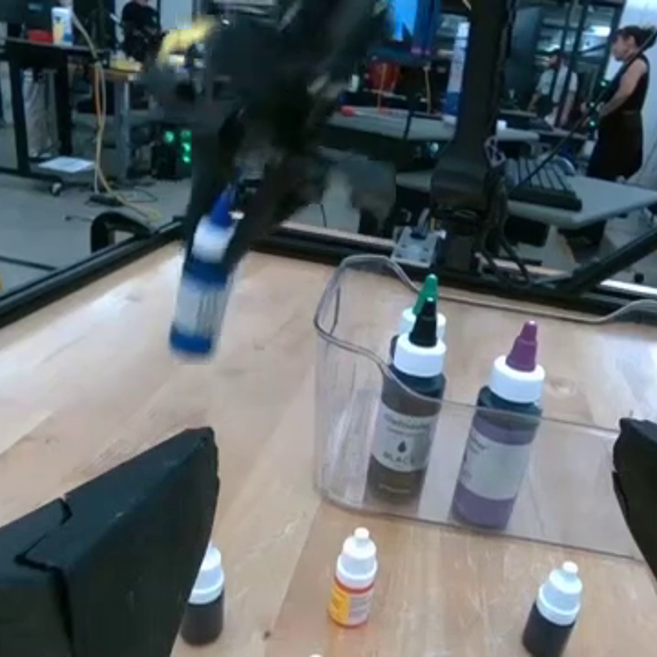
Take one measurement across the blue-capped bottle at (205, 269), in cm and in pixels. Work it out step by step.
Actual span ≈ 2.9 cm
Endpoints: (183, 265), (228, 274)
Span in pixels = √((228 - 183)² + (274 - 265)²) = 46 px
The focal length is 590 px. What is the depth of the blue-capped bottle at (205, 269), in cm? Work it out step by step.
Distance from the camera = focal length × actual span / span in pixels = 590 × 2.9 / 46 = 37.2 cm
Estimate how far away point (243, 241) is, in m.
0.372
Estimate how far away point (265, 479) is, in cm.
35.3
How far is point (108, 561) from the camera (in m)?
0.069
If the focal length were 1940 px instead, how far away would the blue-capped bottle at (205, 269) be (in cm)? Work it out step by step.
Distance from the camera = focal length × actual span / span in pixels = 1940 × 2.9 / 46 = 122.3 cm
